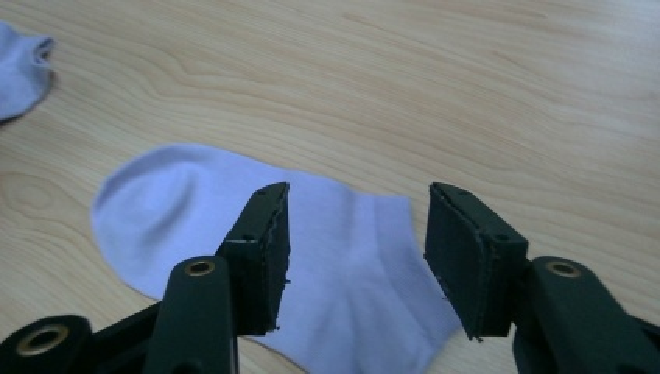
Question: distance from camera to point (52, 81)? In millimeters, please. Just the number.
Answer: 241

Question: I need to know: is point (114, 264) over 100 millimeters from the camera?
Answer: yes

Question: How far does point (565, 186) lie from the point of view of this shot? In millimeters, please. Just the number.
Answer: 175

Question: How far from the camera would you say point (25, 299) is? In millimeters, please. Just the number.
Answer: 158

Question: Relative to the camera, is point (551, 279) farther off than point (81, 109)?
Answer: no

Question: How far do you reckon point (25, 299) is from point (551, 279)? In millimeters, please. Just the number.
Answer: 210

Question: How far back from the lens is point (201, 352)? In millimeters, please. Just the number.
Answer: 48

